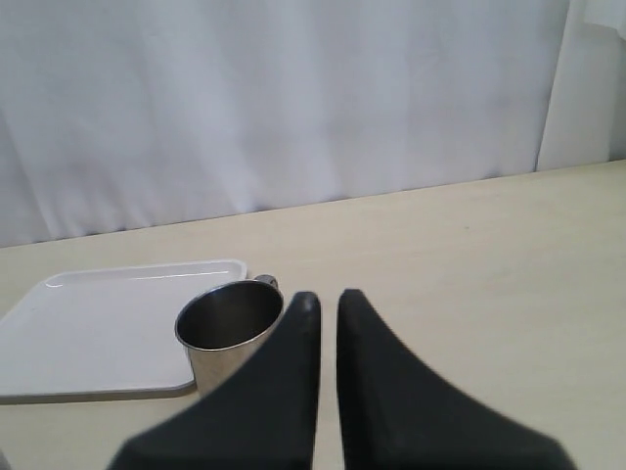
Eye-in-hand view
What depth would a depth sensor at the camera report for the spot at (447, 261)?
[a] 53.6 cm
[b] 101.0 cm
[c] 28.4 cm
Answer:
[a] 53.6 cm
What depth would a depth sensor at the camera report for the spot at (225, 298)?
[a] 40.2 cm
[b] 68.6 cm
Answer:
[a] 40.2 cm
What depth would a depth sensor at the camera report for the spot at (325, 64)?
[a] 63.6 cm
[b] 32.6 cm
[c] 8.5 cm
[d] 16.7 cm
Answer:
[a] 63.6 cm
What depth would a depth sensor at the camera report for the spot at (131, 403)?
[a] 40.7 cm
[b] 73.2 cm
Answer:
[a] 40.7 cm
What depth would a depth sensor at the camera report for the spot at (255, 301)?
[a] 5.6 cm
[b] 40.3 cm
[c] 10.8 cm
[d] 20.8 cm
Answer:
[b] 40.3 cm
What depth would a depth sensor at the camera report for the spot at (396, 65)?
[a] 241.1 cm
[b] 64.1 cm
[c] 124.3 cm
[d] 467.7 cm
Answer:
[b] 64.1 cm
Distance of the spot at (500, 20) from the lens?
[a] 122.6 cm
[b] 62.0 cm
Answer:
[b] 62.0 cm
